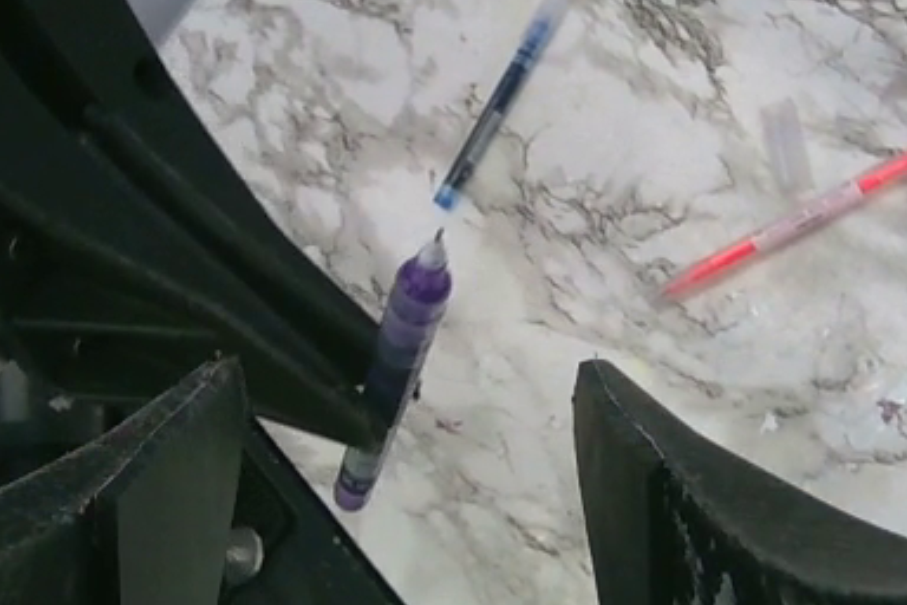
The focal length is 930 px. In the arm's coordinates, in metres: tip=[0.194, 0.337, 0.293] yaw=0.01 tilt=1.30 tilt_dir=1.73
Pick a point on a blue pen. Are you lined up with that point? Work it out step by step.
Blue pen: at (546, 20)
Going straight down, the gripper lands at: (764, 537)
Offset right in the image ≈ -0.074 m
Offset up in the image ≈ 0.274 m
Image right, in the arm's axes = (cos(yaw), sin(yaw)) = (cos(0.01), sin(0.01)) = (1.000, 0.010)
Image up, in the arm's axes = (-sin(yaw), cos(yaw)) = (-0.010, 1.000)
Move = offset right · image right + offset up · image up = -0.074 · (1.000, 0.010) + 0.274 · (-0.010, 1.000) = (-0.077, 0.273) m
Target = tip + move = (0.194, 0.337) + (-0.077, 0.273) = (0.117, 0.610) m
Length of the move = √((-0.077)² + 0.273²) = 0.284 m
Lined up (within 0.02 m)? 0.284 ≥ 0.02, so no
